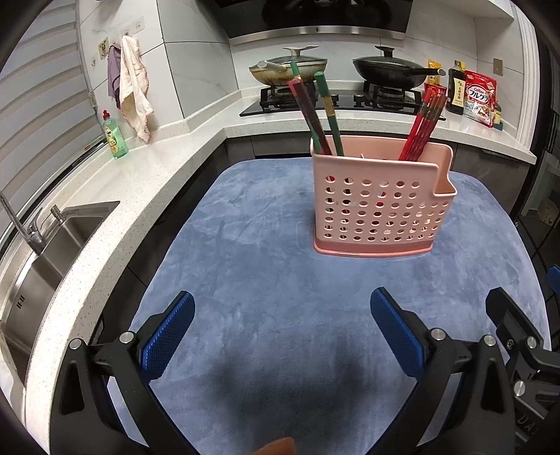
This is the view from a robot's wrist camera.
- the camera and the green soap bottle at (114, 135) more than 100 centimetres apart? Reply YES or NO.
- NO
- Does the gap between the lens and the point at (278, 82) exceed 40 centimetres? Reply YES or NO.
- YES
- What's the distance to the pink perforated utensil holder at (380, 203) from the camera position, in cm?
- 22.1 centimetres
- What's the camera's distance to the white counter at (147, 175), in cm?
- 45.2 centimetres
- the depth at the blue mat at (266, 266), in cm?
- 29.0 centimetres
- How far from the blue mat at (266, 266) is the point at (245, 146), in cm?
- 50.7 centimetres
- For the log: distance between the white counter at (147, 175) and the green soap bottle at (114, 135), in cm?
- 46.1 centimetres
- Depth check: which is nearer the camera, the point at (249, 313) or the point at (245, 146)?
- the point at (249, 313)
